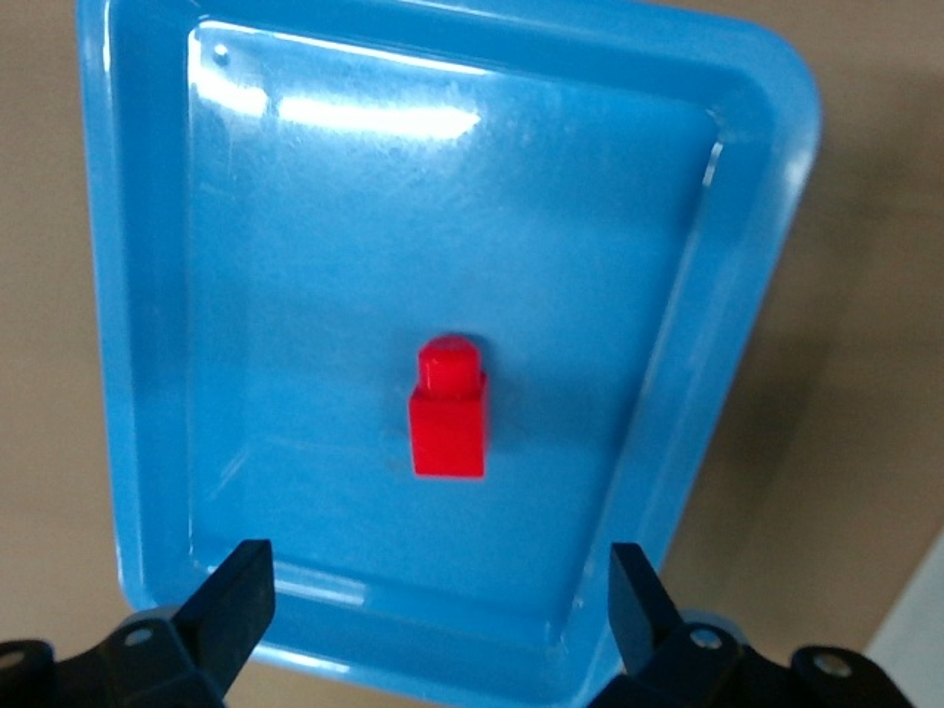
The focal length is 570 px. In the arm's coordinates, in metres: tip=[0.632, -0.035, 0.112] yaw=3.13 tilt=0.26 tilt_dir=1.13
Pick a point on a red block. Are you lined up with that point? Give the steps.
Red block: at (450, 397)
Spot straight below the gripper: (473, 442)
Gap right in the image ≈ -0.010 m
Gap up in the image ≈ 0.019 m
Image right, in the arm's axes = (cos(yaw), sin(yaw)) = (cos(3.13), sin(3.13)) = (-1.000, 0.012)
Image up, in the arm's axes = (-sin(yaw), cos(yaw)) = (-0.012, -1.000)
Move = gap right × image right + gap up × image up = -0.010 × (-1.000, 0.012) + 0.019 × (-0.012, -1.000) = (0.010, -0.019) m
New position = tip + move = (0.632, -0.035) + (0.010, -0.019) = (0.642, -0.054) m
Distance to move = √(0.010² + (-0.019)²) = 0.021 m
Lined up (within 0.02 m)? 0.021 ≥ 0.02, so no
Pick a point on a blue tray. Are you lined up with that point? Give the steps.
Blue tray: at (339, 183)
Spot straight below the gripper: (473, 442)
Gap right in the image ≈ -0.057 m
Gap up in the image ≈ 0.105 m
Image right, in the arm's axes = (cos(yaw), sin(yaw)) = (cos(3.13), sin(3.13)) = (-1.000, 0.012)
Image up, in the arm's axes = (-sin(yaw), cos(yaw)) = (-0.012, -1.000)
Move = gap right × image right + gap up × image up = -0.057 × (-1.000, 0.012) + 0.105 × (-0.012, -1.000) = (0.056, -0.106) m
New position = tip + move = (0.632, -0.035) + (0.056, -0.106) = (0.688, -0.141) m
Distance to move = √(0.056² + (-0.106)²) = 0.120 m
Lined up (within 0.02 m)? 0.120 ≥ 0.02, so no
